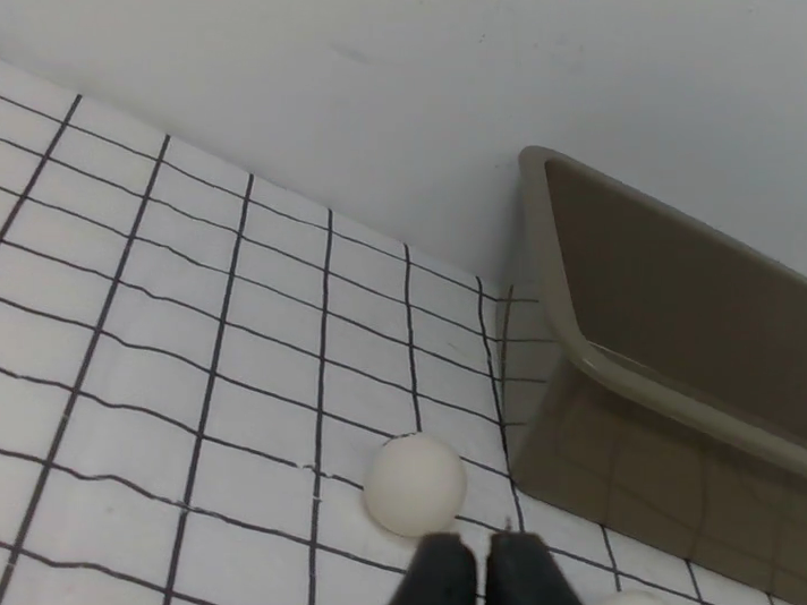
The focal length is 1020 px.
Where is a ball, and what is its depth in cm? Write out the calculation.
Position in the image: (416, 479)
Edges: (392, 531), (438, 439)
Size in the image = sqrt((438 - 392)^2 + (531 - 439)^2) = 103 px
Actual size: about 3.9 cm
Distance from the camera = focal length * actual size / size in the image = 1020 * 3.9 / 103 = 38.6 cm
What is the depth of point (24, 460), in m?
0.333
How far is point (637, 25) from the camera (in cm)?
53.6
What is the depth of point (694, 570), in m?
0.486
